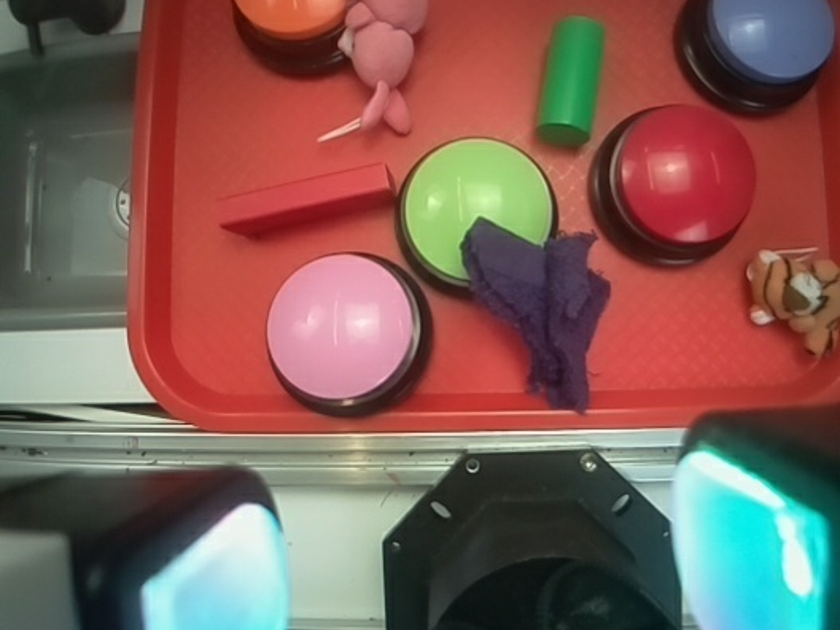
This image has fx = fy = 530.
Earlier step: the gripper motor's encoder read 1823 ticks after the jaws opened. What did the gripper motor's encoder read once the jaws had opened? It read 1823 ticks.
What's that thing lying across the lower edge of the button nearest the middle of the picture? It's a crumpled dark purple cloth.
How wide is the cylinder at (571, 78) from the gripper's point of view? (Unit: cm) Digits only. 2.9
Length of the cylinder at (571, 78)? (Unit: cm) Digits only. 6.7
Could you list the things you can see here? Red tray, round push buttons, green cylinder, red block, purple cloth, pink toy, striped animal toy, part of a sink, gripper
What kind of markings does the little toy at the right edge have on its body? Dark stripes
